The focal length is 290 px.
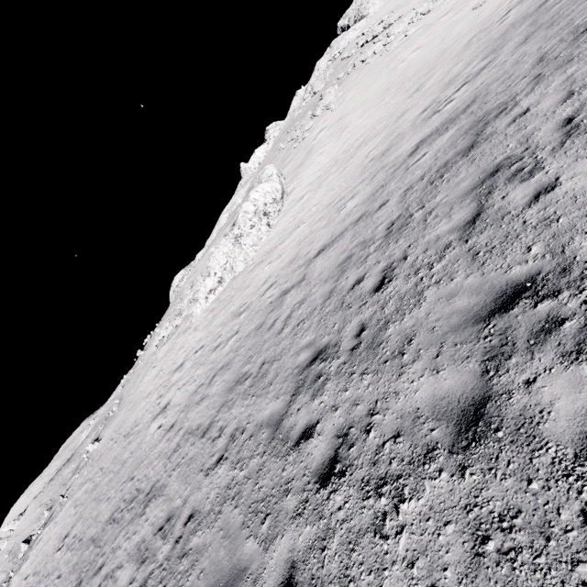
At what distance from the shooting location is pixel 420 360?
442 centimetres

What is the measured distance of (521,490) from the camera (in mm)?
2547

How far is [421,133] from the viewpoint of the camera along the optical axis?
12883mm

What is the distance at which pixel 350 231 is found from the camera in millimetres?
11211

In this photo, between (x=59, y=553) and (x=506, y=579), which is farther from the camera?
(x=59, y=553)

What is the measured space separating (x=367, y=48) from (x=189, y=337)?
35083 mm

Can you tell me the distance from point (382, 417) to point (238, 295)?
1415 cm

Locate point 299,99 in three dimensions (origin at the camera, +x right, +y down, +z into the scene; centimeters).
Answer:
(105, -3427, 5184)

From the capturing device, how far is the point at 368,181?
13.8 meters

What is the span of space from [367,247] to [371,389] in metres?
5.27

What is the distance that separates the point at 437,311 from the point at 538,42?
12.4 metres

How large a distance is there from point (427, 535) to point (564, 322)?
265 centimetres

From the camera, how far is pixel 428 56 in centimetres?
2041

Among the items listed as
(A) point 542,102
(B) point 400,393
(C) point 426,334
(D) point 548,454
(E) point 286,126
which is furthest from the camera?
(E) point 286,126

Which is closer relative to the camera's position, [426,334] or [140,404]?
[426,334]

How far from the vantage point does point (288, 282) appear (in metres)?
13.0

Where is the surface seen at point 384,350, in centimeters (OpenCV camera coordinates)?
(163, 102, 523)

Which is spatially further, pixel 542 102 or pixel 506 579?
pixel 542 102

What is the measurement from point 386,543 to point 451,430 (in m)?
1.37

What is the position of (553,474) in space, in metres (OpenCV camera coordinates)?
(2.17, 1.51, 2.45)

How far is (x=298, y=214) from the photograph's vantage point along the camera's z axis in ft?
63.0

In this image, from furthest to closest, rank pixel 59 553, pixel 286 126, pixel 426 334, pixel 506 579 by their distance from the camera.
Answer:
pixel 286 126 > pixel 59 553 > pixel 426 334 > pixel 506 579

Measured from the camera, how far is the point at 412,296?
18.8ft
